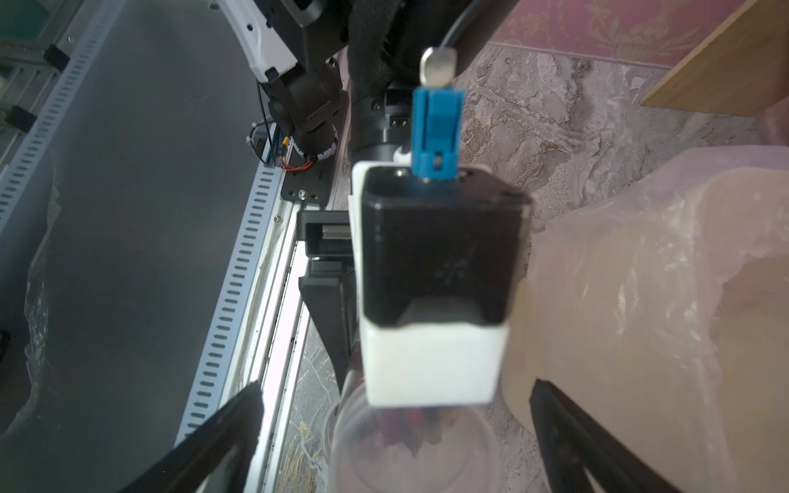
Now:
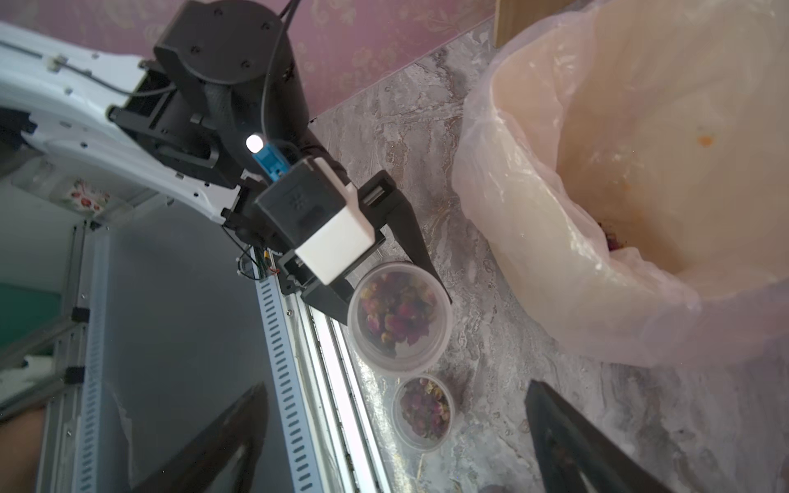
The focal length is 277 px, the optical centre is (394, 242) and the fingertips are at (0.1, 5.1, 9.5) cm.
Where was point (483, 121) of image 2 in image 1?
[658, 223]
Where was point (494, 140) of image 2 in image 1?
[665, 264]
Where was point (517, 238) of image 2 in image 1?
[594, 377]
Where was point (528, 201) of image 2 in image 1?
[660, 373]
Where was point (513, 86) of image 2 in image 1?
[720, 207]
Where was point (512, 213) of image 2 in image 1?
[616, 354]
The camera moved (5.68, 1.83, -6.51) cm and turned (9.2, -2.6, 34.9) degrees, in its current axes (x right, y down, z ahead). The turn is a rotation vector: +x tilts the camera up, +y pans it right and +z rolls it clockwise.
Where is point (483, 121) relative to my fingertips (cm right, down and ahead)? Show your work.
Same point in image 1: (658, 223)
Lens distortion: small
Without the rotation = (658, 223) rotated by (-9.2, 2.6, -34.9) degrees = (624, 114)
Disparity in x = 624 - 483 = 141 px
Pixels from centre = 624 - 394 = 230 px
Depth = (focal length * move right - pixels from centre * move ahead) / disparity = (277 * 5.68 - 230 * (-6.51)) / 141 = (1573.36 - (-1497.3)) / 141 = 3070.66 / 141 = 21.8 cm
Right of the camera ≈ 6.9 cm
Down from the camera ≈ -8.9 cm
From the fingertips = (right, down, depth) - fingertips = (6.9, -8.9, 21.8) - (0.1, 5.1, 9.5) = (6.8, -14.0, 12.3) cm
Between the fingers? no
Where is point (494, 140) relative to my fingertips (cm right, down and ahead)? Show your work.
Same point in image 1: (665, 264)
Lens distortion: small
Without the rotation = (665, 264) rotated by (-9.2, 2.6, -34.9) degrees = (659, 140)
Disparity in x = 659 - 494 = 165 px
Pixels from centre = 659 - 394 = 265 px
Depth = (focal length * move right - pixels from centre * move ahead) / disparity = (277 * 5.68 - 265 * (-6.51)) / 165 = (1573.36 - (-1725.15)) / 165 = 3298.51 / 165 = 20.0 cm
Right of the camera ≈ 7.2 cm
Down from the camera ≈ -6.9 cm
From the fingertips = (right, down, depth) - fingertips = (7.2, -6.9, 20.0) - (0.1, 5.1, 9.5) = (7.1, -12.0, 10.5) cm
Between the fingers? no
